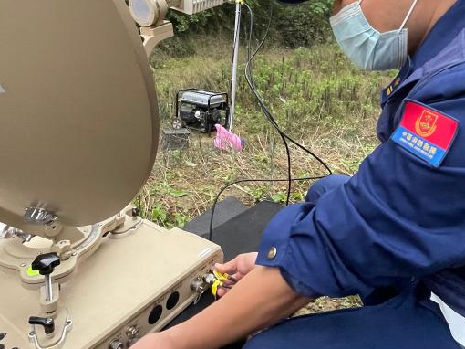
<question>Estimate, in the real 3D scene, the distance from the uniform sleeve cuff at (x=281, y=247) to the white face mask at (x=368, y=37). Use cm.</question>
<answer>29.6 centimetres</answer>
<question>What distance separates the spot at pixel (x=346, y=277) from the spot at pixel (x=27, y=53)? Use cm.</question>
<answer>37.4 centimetres</answer>
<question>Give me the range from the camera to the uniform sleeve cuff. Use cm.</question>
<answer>54.4 centimetres</answer>
